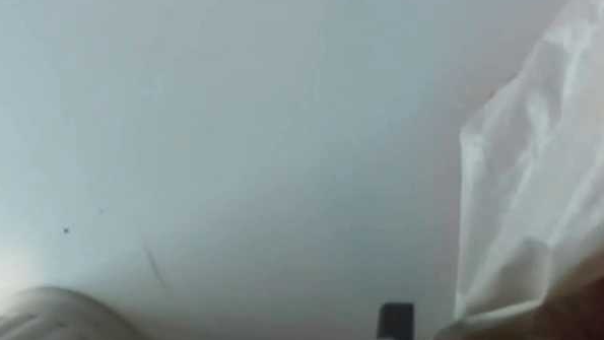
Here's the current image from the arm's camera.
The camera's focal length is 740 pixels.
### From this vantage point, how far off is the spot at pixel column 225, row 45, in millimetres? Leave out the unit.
184

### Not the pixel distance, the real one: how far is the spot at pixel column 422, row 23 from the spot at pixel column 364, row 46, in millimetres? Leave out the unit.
15

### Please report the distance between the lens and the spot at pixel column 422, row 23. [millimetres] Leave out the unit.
176

